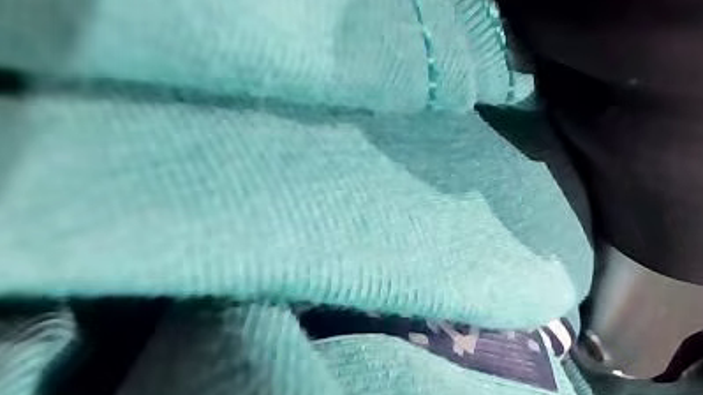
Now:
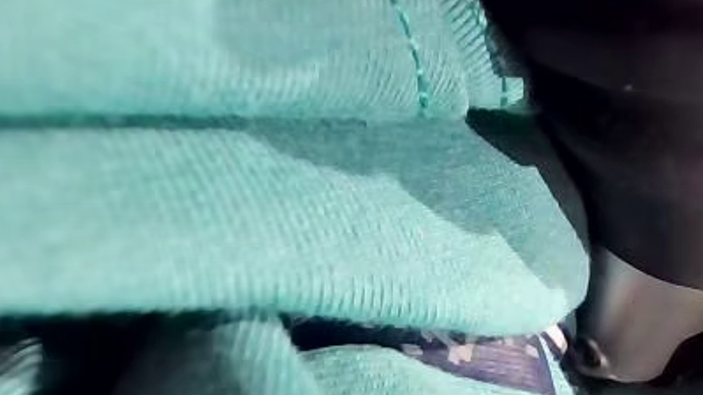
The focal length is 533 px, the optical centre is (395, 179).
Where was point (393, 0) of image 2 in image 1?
moved
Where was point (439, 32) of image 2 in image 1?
moved
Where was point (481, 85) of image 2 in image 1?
moved
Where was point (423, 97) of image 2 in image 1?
moved
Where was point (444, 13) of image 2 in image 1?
moved
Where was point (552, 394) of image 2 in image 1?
on the gripper
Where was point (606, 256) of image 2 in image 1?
on the gripper
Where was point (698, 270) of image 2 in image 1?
on the gripper
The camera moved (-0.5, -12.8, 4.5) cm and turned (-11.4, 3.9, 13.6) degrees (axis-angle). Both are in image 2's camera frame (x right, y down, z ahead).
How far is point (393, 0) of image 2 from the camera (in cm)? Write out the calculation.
Match in image 1: it moved, so can't triangulate
Depth ~ 5.6 cm
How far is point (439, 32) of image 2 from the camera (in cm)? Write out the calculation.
Match in image 1: it moved, so can't triangulate
Depth ~ 6.0 cm
